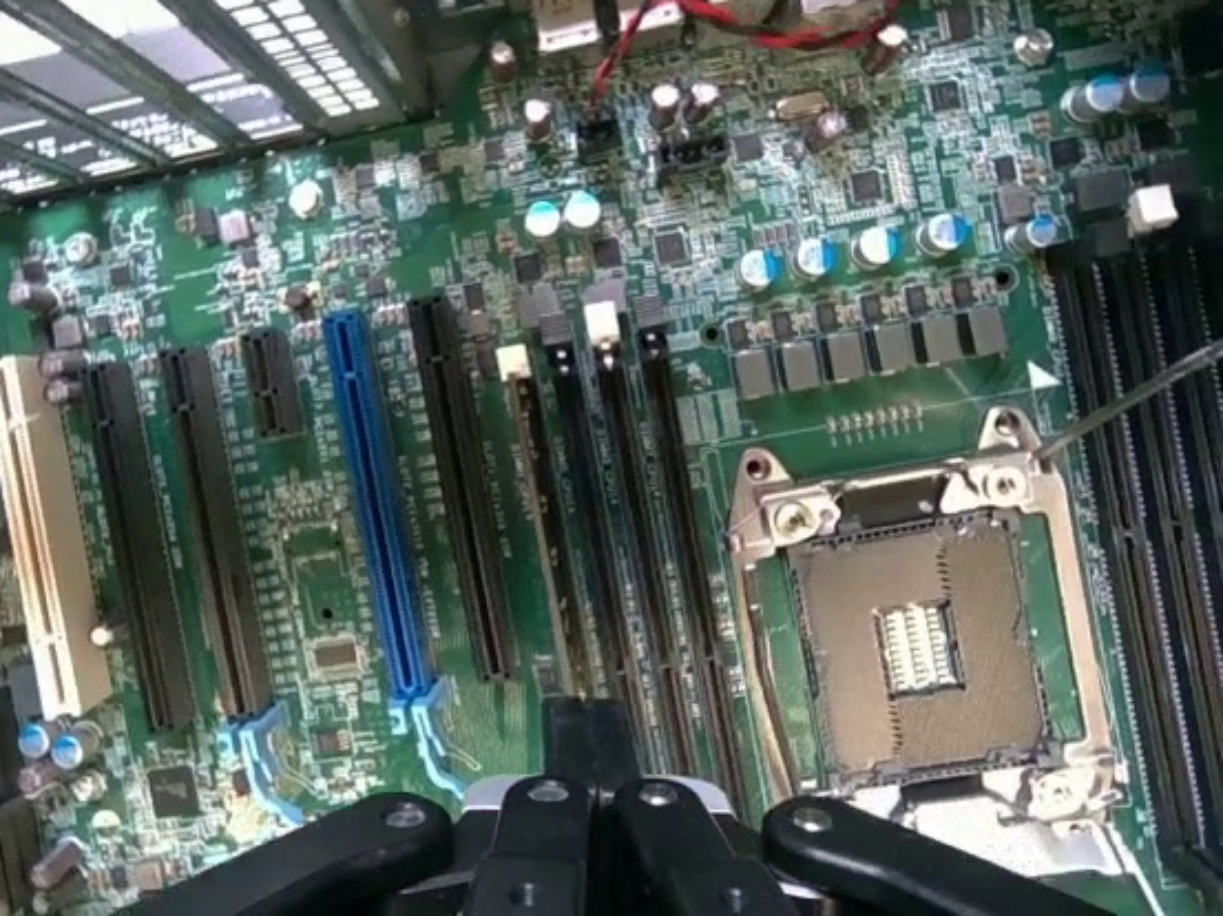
**the empty CPU socket how wide**
around 48 millimetres

**Where along the depth axis is the empty CPU socket, counting from the camera?**
around 199 millimetres

